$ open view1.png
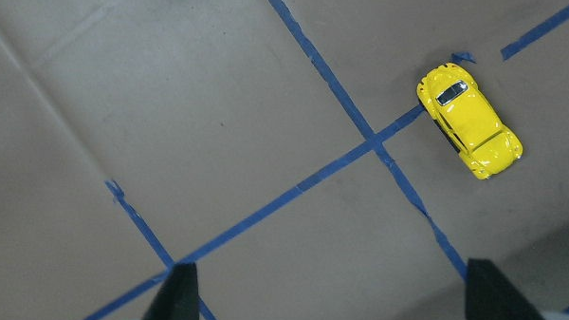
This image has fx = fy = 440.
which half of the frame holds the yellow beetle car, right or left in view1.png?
right
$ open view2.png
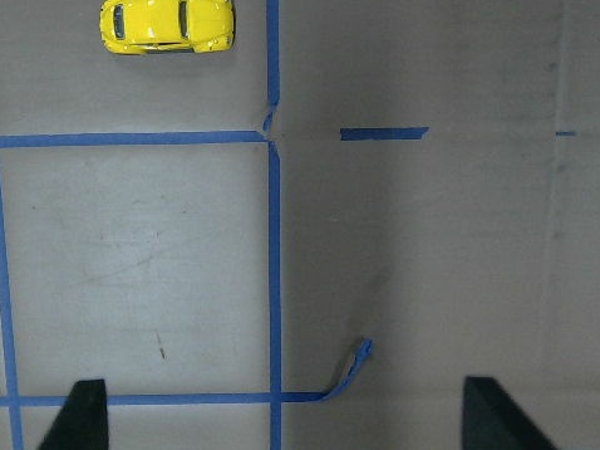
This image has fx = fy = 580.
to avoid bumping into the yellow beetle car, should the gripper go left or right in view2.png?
right
